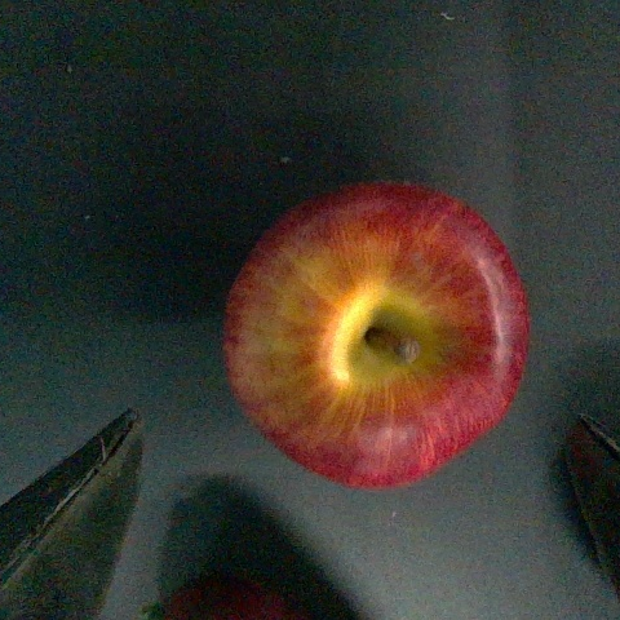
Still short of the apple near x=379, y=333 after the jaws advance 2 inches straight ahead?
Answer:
no
